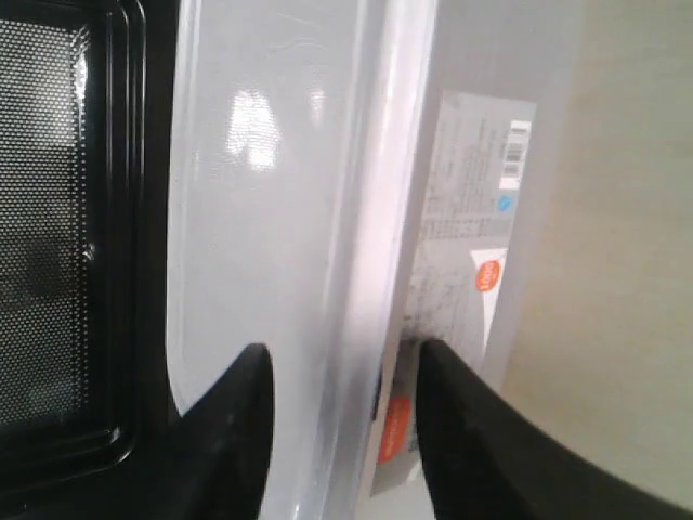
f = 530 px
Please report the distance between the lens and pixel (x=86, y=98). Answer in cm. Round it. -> Roughly 27 cm.
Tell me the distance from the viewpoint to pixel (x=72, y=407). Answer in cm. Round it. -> Roughly 30 cm.
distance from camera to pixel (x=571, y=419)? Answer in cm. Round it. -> Roughly 14 cm.
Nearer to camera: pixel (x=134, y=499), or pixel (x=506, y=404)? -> Pixel (x=134, y=499).
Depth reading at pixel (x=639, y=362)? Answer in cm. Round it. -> Roughly 13 cm.
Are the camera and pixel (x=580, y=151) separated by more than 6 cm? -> Yes.
